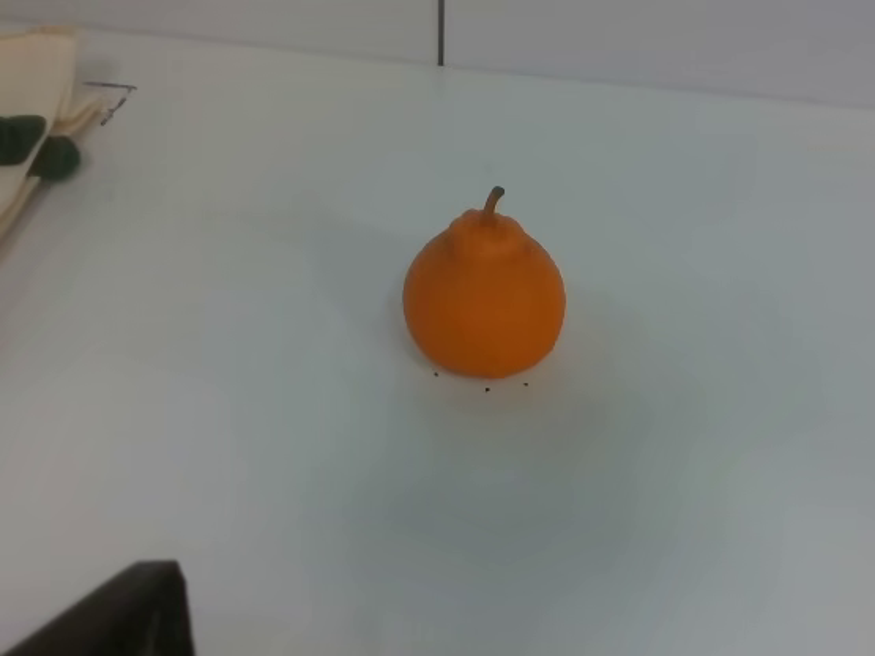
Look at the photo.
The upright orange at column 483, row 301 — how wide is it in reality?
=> 8.1 cm.
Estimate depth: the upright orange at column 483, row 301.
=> 45.4 cm.
